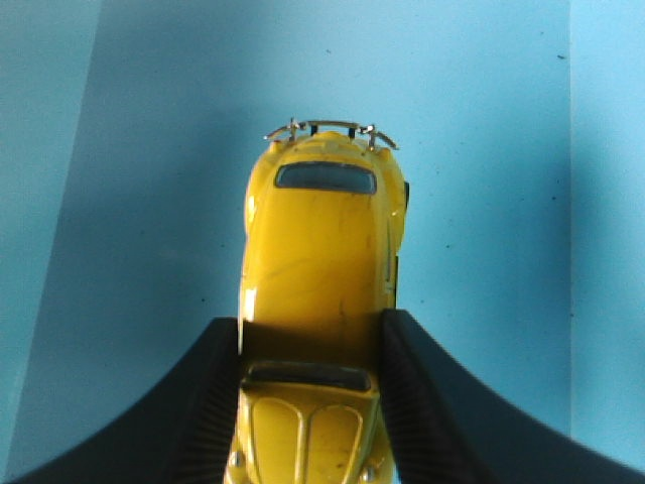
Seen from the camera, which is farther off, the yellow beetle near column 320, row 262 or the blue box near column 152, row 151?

The blue box is further.

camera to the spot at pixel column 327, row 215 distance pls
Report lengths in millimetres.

Close to 107 millimetres.

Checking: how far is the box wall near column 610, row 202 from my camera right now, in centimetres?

Maybe 17.6 centimetres.

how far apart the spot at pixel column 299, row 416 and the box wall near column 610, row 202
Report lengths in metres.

About 0.137 metres apart.

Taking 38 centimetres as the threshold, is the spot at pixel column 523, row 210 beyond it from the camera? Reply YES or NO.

NO.

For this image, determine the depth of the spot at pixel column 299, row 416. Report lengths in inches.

4.0 inches from the camera.

